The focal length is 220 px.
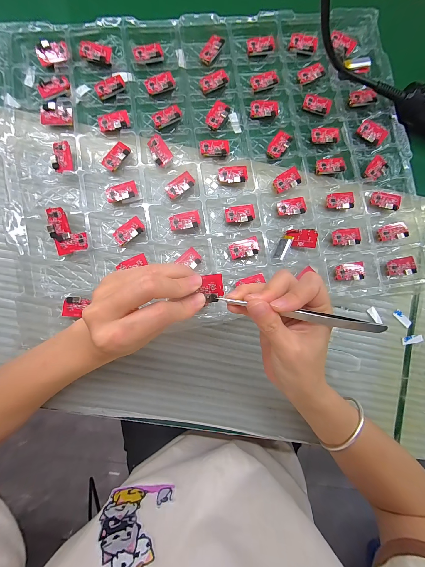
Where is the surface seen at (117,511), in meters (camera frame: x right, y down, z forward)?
(-0.078, 0.186, 0.176)

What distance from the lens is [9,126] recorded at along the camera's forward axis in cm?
24.1

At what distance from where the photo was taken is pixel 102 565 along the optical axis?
141mm

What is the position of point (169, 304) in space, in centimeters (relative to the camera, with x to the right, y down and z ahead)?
(-3.0, 1.5, 15.2)

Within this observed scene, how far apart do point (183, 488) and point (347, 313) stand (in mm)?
259

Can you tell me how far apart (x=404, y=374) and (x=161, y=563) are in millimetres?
321

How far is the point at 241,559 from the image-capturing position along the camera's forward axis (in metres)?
0.163

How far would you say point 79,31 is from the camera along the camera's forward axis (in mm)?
260

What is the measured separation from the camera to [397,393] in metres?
0.275

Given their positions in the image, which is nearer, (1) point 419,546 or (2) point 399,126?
(1) point 419,546

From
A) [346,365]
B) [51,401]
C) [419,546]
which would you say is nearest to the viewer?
[419,546]

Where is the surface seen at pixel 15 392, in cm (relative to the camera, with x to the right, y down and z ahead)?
(-17.2, 9.5, 18.9)

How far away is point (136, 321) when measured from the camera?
0.461 feet

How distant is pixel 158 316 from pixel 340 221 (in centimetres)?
25.8

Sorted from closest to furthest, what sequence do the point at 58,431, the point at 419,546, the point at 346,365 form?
the point at 419,546 < the point at 346,365 < the point at 58,431

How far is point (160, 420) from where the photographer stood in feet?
0.846

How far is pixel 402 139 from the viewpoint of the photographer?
0.280m

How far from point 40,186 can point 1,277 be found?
0.113m

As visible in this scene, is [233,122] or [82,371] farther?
[233,122]

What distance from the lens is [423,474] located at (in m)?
0.222

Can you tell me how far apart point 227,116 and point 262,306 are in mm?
271

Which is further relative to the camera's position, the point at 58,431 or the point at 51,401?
the point at 58,431

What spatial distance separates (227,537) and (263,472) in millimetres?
80
